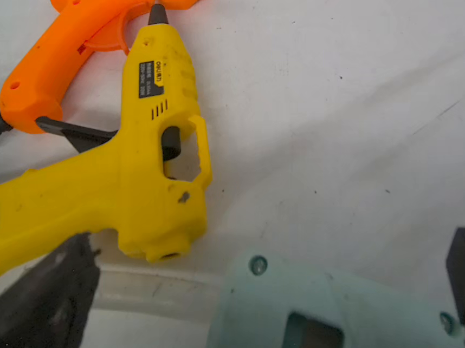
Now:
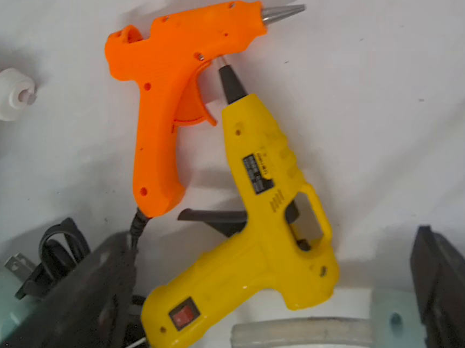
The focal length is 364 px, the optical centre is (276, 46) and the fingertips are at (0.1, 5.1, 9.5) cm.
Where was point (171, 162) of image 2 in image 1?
[62, 74]
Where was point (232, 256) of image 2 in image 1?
[77, 163]
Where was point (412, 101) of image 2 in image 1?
[331, 76]
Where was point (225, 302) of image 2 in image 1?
[39, 216]
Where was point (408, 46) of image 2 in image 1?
[335, 32]
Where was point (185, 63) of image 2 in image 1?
out of view
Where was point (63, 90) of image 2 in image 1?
out of view
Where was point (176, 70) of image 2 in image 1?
out of view
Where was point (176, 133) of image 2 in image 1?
[82, 55]
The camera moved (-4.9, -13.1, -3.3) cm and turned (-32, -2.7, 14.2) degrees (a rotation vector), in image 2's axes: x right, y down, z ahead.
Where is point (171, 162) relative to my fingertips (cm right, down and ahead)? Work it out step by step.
In image 1: (62, 74)
Lens distortion: small
Corrected for the turn = (62, 74) rotated by (32, 2.7, -14.2) degrees = (57, -83)
Disparity in y = -83 - 162 = -245 px
Pixels from centre = -83 - 46 = -129 px
Depth = (focal length * move down - pixels from centre * move ahead) / disparity = (364 * (-13.1) - (-129) * (-3.3)) / (-245) = (-4768.4 - 425.7) / (-245) = -5194.1 / (-245) = 21.2 cm
Right of the camera ~ -6.1 cm
Down from the camera ~ 6.3 cm
From the fingertips = (right, down, depth) - fingertips = (-6.1, 6.3, 21.2) - (0.1, 5.1, 9.5) = (-6.2, 1.2, 11.7) cm
Would the fingertips close on that exact spot? no
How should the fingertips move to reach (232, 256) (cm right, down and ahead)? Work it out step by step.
In image 1: (77, 163)
Lens distortion: small
Corrected for the turn = (77, 163) rotated by (32, 2.7, -14.2) degrees = (116, -4)
Disparity in y = -4 - 256 = -260 px
Pixels from centre = -4 - 46 = -50 px
Depth = (focal length * move down - pixels from centre * move ahead) / disparity = (364 * (-13.1) - (-50) * (-3.3)) / (-260) = (-4768.4 - 165) / (-260) = -4933.4 / (-260) = 19.0 cm
Right of the camera ~ -2.3 cm
Down from the camera ~ 10.2 cm
From the fingertips = (right, down, depth) - fingertips = (-2.3, 10.2, 19.0) - (0.1, 5.1, 9.5) = (-2.4, 5.1, 9.5) cm
Would the fingertips close on that exact spot? no
